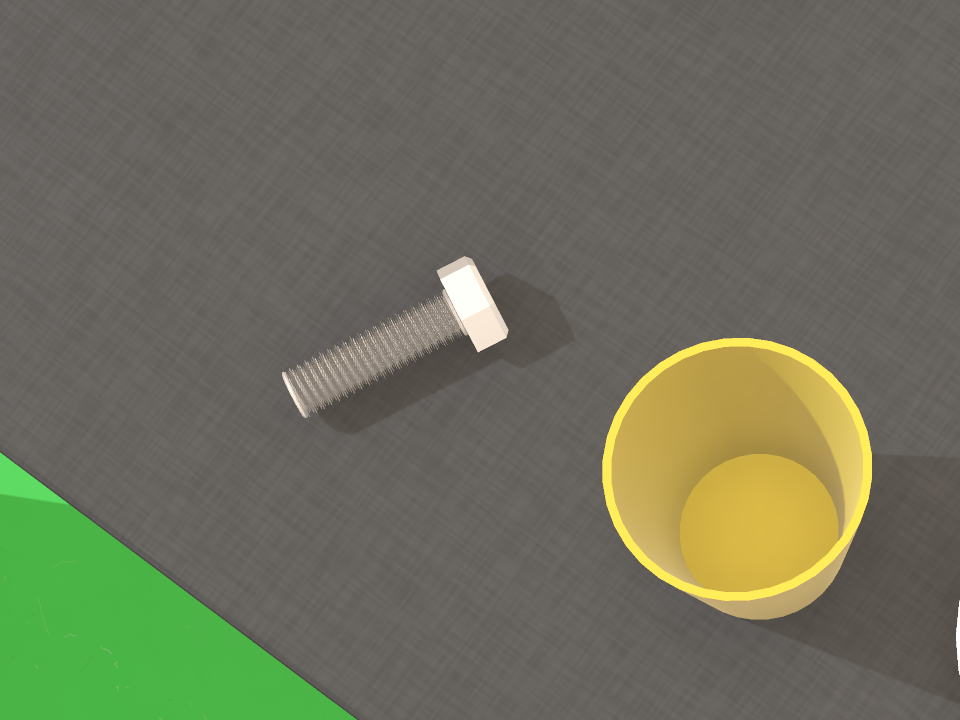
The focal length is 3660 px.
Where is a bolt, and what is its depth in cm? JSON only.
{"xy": [403, 339], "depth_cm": 135.8}
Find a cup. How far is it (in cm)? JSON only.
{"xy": [739, 475], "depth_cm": 134.5}
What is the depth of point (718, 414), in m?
1.307
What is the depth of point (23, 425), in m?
1.396
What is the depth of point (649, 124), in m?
1.390
